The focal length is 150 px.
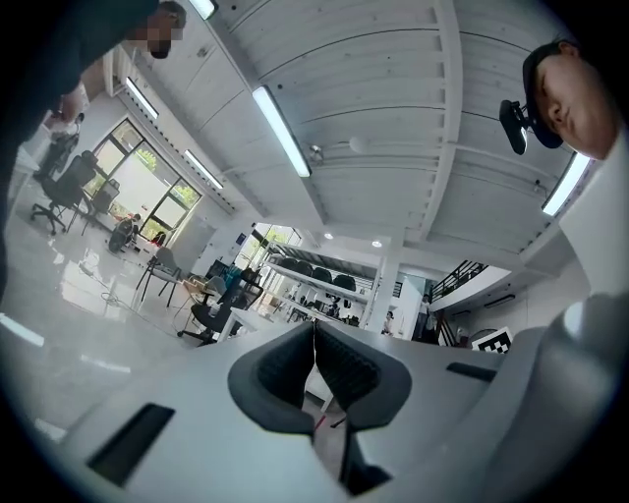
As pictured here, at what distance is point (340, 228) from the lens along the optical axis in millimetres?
3306

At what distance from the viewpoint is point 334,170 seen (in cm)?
225.9

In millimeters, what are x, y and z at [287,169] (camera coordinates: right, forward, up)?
(-567, 2629, 1584)

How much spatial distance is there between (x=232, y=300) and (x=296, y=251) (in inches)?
56.95

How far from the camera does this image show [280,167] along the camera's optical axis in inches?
104.05

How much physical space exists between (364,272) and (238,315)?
77.20 inches

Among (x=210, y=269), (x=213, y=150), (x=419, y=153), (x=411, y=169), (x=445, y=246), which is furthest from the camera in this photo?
(x=210, y=269)

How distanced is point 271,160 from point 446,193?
3.025 m

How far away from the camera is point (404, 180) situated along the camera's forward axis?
1875 millimetres

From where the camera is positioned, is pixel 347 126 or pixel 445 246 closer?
pixel 347 126

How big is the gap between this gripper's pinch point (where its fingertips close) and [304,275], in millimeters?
2273

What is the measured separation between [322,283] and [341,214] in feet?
5.697

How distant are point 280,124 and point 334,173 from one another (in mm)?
1167

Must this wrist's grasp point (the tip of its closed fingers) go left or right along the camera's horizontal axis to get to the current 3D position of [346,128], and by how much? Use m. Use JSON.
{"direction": "right", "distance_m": 0.368}

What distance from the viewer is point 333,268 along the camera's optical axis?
114.63 inches

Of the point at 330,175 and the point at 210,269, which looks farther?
the point at 210,269

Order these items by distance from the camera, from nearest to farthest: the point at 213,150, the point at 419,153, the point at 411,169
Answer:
the point at 419,153
the point at 411,169
the point at 213,150

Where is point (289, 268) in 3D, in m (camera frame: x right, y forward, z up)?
(-0.499, 2.660, -0.315)

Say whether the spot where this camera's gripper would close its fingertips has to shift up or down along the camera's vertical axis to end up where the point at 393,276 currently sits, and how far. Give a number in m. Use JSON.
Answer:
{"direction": "down", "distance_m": 0.373}

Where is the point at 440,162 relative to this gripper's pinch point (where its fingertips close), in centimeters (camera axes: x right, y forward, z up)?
(148.4, 121.3, 112.7)

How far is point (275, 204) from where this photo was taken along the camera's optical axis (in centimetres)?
396.6

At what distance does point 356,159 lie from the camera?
1924 millimetres

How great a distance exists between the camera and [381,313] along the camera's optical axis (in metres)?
2.135

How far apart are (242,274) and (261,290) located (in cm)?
41.4

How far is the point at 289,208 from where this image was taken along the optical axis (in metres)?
3.874

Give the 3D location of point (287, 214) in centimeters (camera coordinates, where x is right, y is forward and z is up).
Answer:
(-85.5, 420.3, 107.0)

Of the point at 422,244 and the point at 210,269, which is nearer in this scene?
the point at 422,244
